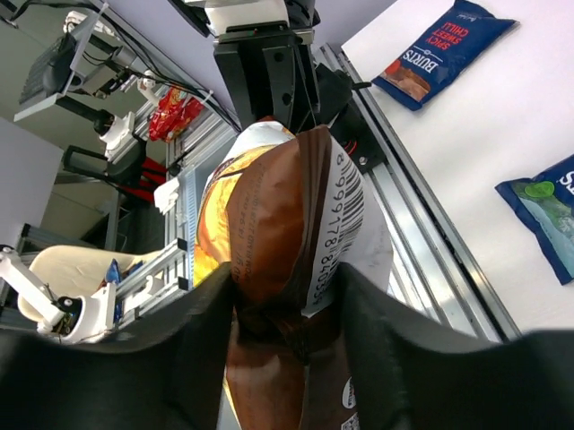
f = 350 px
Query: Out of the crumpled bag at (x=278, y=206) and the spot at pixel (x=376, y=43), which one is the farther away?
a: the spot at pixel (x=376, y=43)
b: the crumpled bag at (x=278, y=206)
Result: a
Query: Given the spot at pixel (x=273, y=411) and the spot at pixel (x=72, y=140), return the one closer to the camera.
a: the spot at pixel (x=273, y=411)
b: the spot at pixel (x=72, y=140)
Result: a
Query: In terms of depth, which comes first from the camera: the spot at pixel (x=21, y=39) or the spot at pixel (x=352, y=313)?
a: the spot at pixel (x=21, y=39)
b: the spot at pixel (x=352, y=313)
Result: b
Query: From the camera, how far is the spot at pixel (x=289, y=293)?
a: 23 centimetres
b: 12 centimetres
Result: b
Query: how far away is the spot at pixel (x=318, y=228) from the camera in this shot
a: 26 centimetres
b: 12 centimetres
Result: b
